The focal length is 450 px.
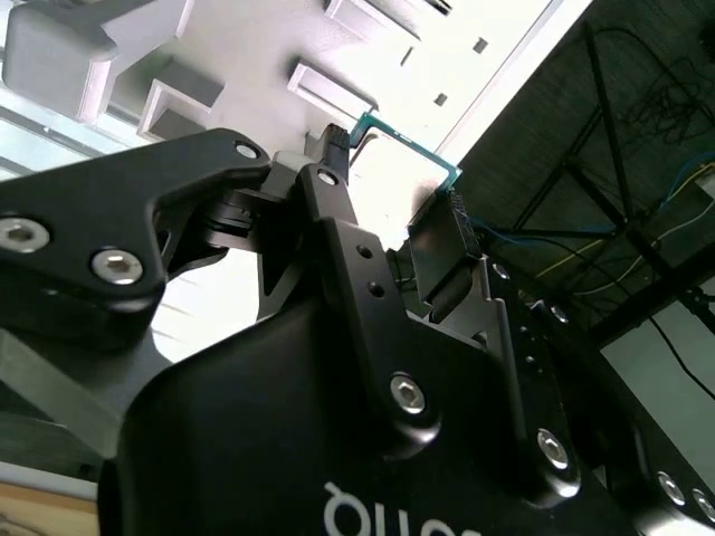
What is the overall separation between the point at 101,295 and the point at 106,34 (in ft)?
0.45

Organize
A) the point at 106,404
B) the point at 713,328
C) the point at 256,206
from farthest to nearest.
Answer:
the point at 713,328
the point at 256,206
the point at 106,404

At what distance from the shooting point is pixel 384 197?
0.504 ft

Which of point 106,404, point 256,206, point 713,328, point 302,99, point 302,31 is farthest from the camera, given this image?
point 713,328

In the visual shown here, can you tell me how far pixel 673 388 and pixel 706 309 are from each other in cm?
43.7

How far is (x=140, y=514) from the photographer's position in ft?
0.16

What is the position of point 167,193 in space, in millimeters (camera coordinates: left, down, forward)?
(35, -14, 83)

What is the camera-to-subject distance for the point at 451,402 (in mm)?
81

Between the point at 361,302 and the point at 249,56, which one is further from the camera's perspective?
the point at 249,56

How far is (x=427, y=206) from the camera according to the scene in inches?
6.21

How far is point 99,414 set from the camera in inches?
2.40

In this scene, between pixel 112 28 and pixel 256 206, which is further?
pixel 112 28

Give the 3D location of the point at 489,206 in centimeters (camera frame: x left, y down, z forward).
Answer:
(-40.0, -17.9, 131.4)

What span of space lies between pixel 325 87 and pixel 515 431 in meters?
0.25

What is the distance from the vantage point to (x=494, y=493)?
70 millimetres

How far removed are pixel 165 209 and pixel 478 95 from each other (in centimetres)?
26.7

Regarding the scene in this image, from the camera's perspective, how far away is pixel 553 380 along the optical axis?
9.1 cm

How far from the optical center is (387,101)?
0.948 ft

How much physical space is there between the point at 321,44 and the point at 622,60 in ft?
3.69

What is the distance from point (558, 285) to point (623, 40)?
75.7 cm

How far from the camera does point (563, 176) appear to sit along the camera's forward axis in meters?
1.25

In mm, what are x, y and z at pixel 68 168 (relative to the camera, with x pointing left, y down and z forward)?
(50, -17, 76)

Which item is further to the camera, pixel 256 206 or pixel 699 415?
pixel 699 415
